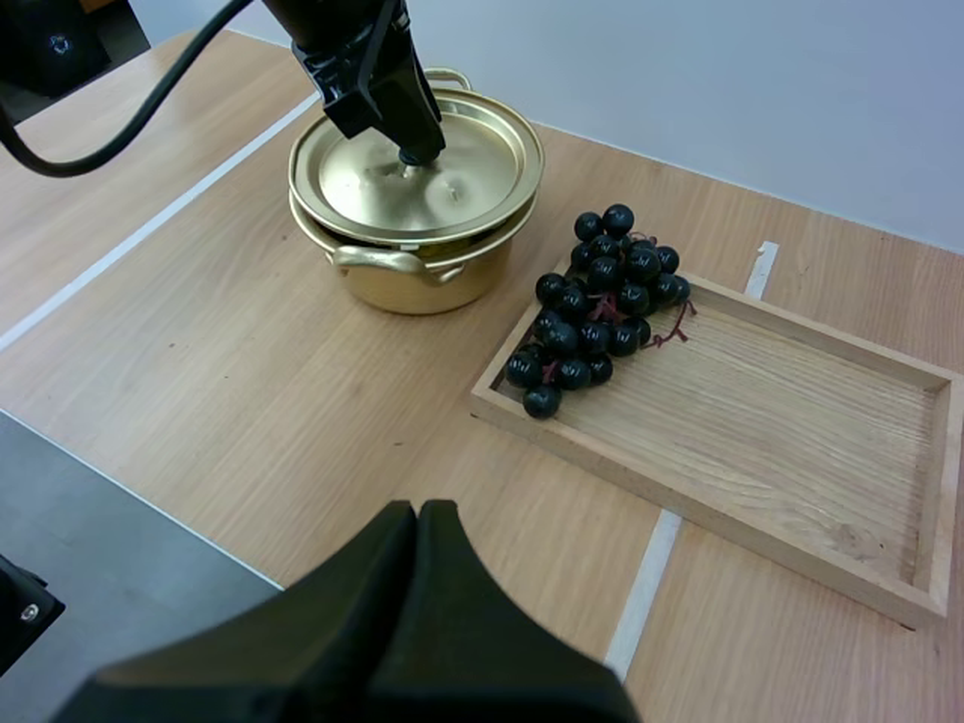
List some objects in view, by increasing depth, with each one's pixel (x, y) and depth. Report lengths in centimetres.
- wooden tray: [832, 457], 34.0 cm
- gold metal pot: [402, 282], 36.4 cm
- black grape bunch: [591, 315], 36.7 cm

